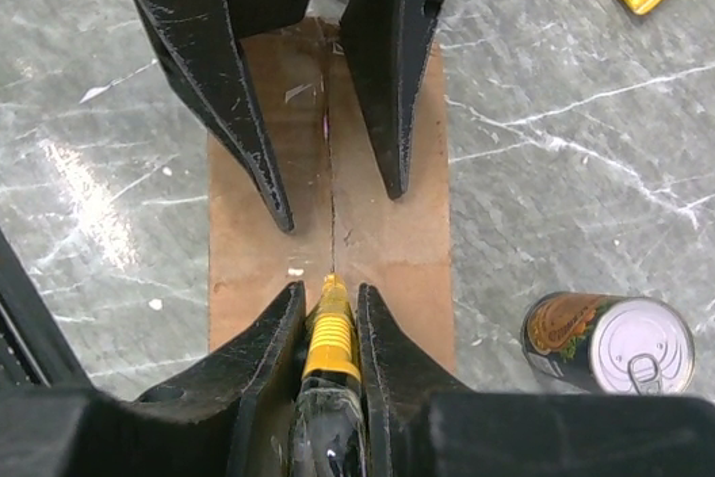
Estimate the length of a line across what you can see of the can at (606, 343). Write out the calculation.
Real size: about 12.4 cm
Opposite edges: (521, 338), (694, 349)
Size in pixels = sqrt((694 - 521)^2 + (349 - 338)^2) = 173 px
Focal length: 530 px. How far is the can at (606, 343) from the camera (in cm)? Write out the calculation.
Distance from the camera = focal length * real size / size in pixels = 530 * 12.4 / 173 = 38.0 cm
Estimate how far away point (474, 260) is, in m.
0.451
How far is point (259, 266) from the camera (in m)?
0.222
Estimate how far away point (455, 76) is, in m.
0.461
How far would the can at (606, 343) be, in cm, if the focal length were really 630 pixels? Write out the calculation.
Distance from the camera = focal length * real size / size in pixels = 630 * 12.4 / 173 = 45.2 cm
